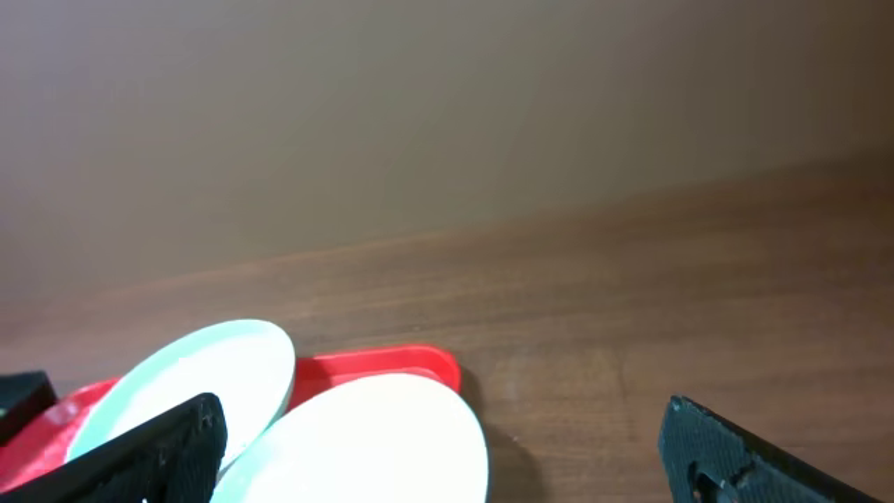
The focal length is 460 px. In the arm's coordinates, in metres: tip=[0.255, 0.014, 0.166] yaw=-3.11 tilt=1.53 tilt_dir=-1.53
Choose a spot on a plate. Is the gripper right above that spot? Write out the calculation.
Plate: pixel (380, 442)
Spot straight below the gripper: below the picture
Gap right in the picture: about -0.082 m
Gap up in the picture: about 0.145 m
Picture right, in the arm's axes = (cos(yaw), sin(yaw)) = (cos(-3.11), sin(-3.11)) = (-1.000, -0.032)
Picture up, in the arm's axes = (-sin(yaw), cos(yaw)) = (0.032, -1.000)
Move = gap right * picture right + gap up * picture up = -0.082 * (-1.000, -0.032) + 0.145 * (0.032, -1.000) = (0.087, -0.142) m
Target = tip + move = (0.255, 0.014) + (0.087, -0.142) = (0.342, -0.128) m
Distance to move = sqrt(0.087^2 + (-0.142)^2) = 0.167 m
Lined up (within 0.02 m)? 0.167 >= 0.02, so no
